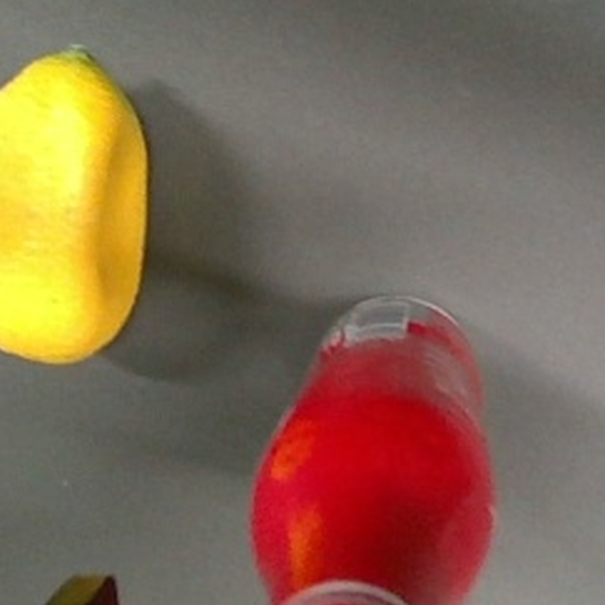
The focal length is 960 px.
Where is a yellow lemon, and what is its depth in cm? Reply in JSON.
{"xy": [51, 207], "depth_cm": 24.1}
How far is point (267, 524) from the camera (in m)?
0.181
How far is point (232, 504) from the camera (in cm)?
31.0
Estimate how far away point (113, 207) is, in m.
0.252
